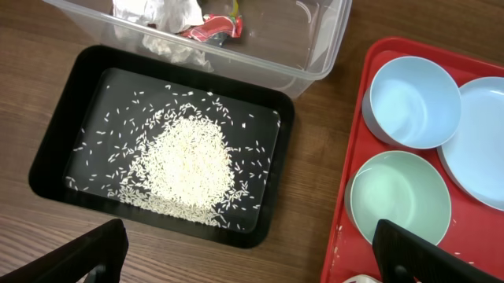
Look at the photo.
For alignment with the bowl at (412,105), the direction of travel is right.
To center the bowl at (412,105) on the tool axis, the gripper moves 8.9 in to the right and 1.6 in down.
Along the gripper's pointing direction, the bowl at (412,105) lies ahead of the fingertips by 10.9 in.
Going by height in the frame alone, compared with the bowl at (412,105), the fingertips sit lower.
